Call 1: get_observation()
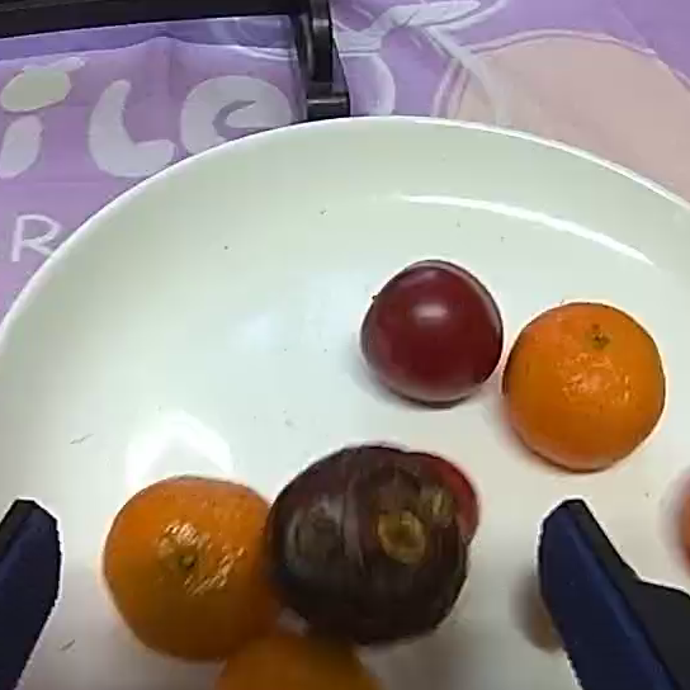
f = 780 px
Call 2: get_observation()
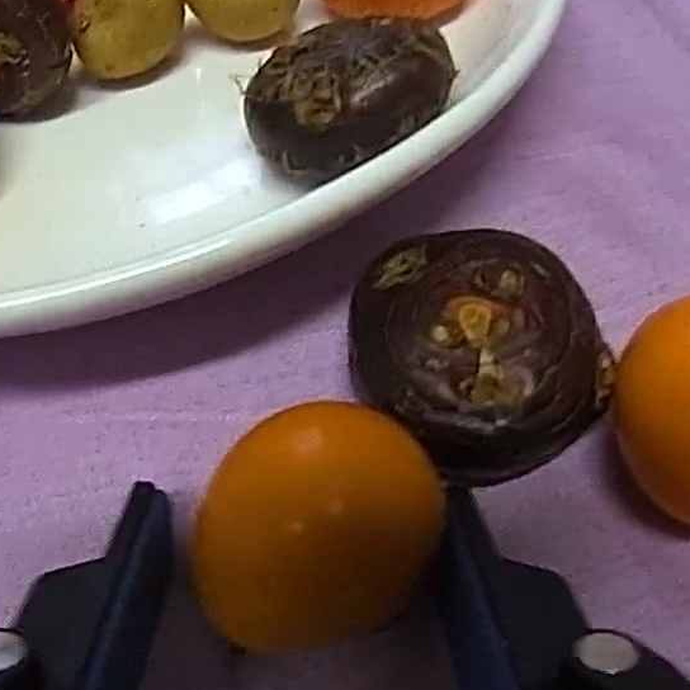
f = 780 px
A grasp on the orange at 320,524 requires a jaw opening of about 3.7 centimeters.
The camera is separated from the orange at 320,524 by 9.7 centimeters.
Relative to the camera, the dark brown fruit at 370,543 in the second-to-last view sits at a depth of 14.3 centimeters.
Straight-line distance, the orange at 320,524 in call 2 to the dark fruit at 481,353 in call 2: 3.8 centimeters.
